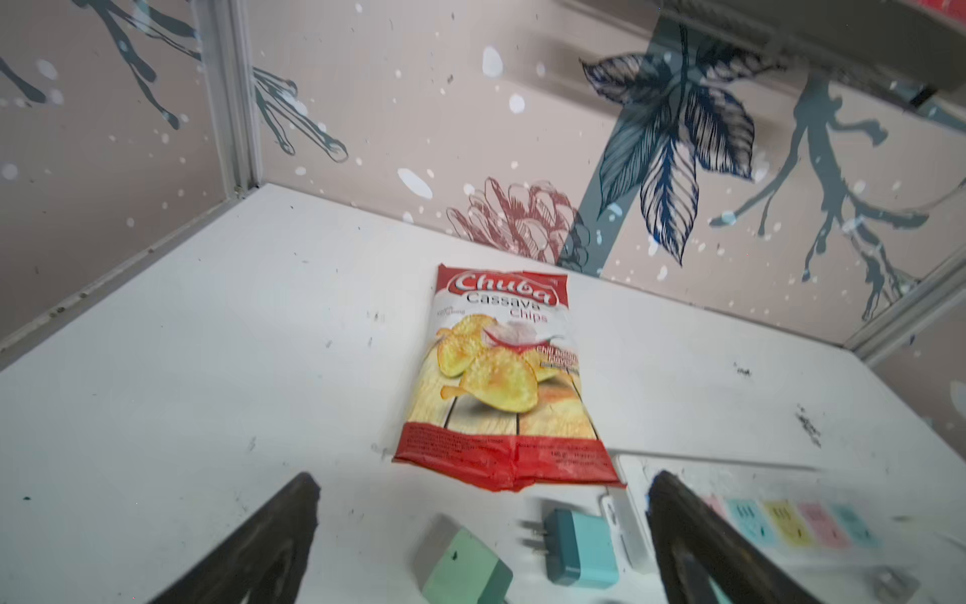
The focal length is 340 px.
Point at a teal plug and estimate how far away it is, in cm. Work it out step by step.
Pixel: (581, 562)
Edges: (546, 551), (612, 546)
Apparent size = √((612 - 546)² + (551 - 546)²) = 66 px
True size ≈ 4.9 cm
Depth = focal length × true size / apparent size = 340 × 4.9 / 66 = 25.2 cm
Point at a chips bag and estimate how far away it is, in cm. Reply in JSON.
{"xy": [498, 426], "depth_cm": 29.4}
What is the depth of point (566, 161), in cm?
54.5
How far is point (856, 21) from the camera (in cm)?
30.6
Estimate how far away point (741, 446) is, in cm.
39.6
